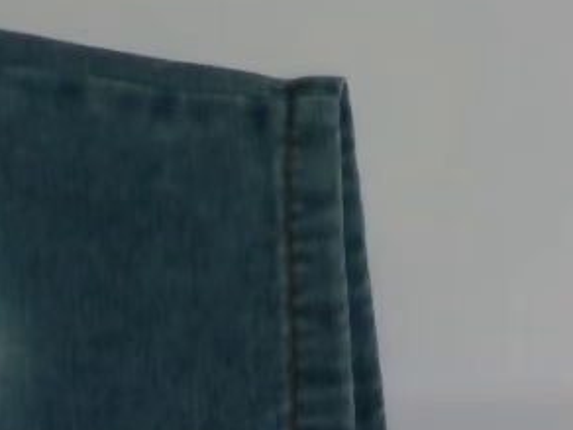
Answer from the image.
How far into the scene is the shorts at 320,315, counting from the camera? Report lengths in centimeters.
32 centimeters.
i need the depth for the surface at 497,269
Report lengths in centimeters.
35 centimeters.
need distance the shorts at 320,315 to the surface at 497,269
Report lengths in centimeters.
6 centimeters.
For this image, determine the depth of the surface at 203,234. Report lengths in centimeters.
33 centimeters.
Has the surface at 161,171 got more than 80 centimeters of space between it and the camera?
No.
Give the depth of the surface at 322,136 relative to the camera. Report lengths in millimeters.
353 millimeters.
